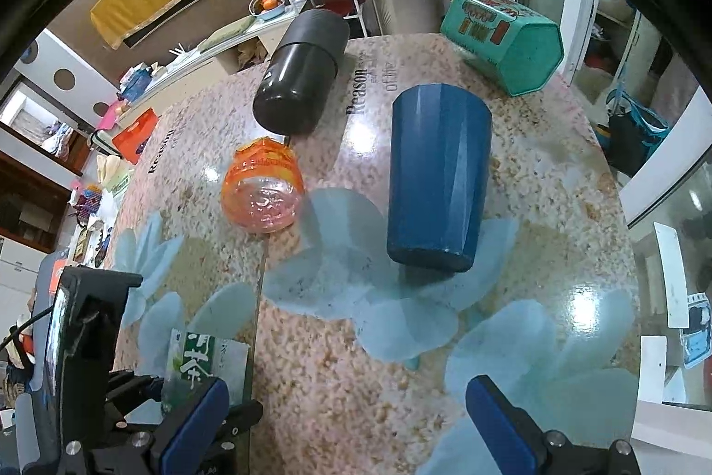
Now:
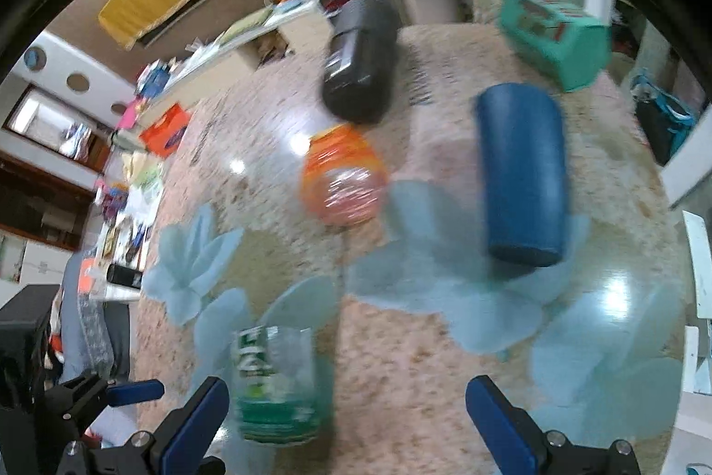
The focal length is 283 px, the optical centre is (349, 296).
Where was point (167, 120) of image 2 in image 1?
[140, 125]
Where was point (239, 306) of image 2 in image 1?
[175, 309]
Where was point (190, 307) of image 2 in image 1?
[137, 309]
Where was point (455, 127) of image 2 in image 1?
[384, 134]
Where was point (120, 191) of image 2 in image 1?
[93, 193]
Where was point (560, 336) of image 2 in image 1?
[481, 346]
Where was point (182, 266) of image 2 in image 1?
[132, 270]
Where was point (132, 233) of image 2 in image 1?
[102, 236]
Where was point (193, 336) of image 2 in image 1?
[137, 337]
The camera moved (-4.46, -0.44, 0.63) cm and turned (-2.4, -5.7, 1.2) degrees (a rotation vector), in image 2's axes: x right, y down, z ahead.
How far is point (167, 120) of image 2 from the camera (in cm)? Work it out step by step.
Same point in image 1: (140, 125)
Lens distortion: too large to triangulate
Depth by eye ≈ 60.6 cm
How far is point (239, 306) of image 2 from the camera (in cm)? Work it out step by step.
Same point in image 1: (175, 309)
Lens distortion: too large to triangulate
Depth by eye ≈ 25.7 cm
